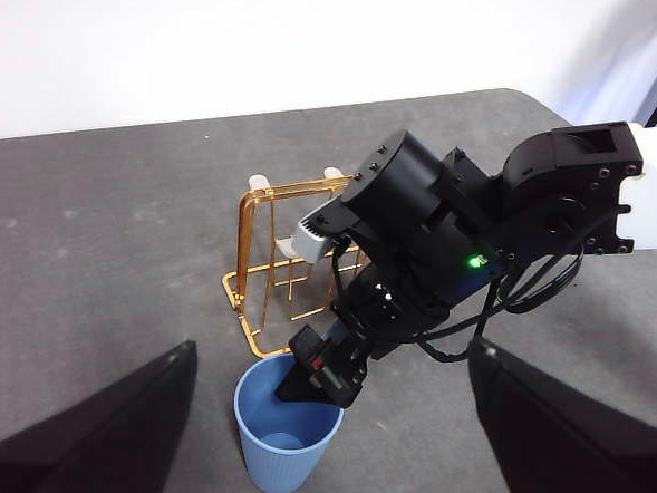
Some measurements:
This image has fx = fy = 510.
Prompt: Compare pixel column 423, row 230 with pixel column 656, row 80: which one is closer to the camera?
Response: Pixel column 423, row 230

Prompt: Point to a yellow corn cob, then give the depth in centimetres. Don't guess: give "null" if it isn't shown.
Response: null

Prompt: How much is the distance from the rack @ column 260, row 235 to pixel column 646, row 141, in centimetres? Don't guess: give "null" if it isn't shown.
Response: 48.2 centimeters

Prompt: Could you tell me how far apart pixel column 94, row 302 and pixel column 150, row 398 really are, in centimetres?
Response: 51.0 centimeters

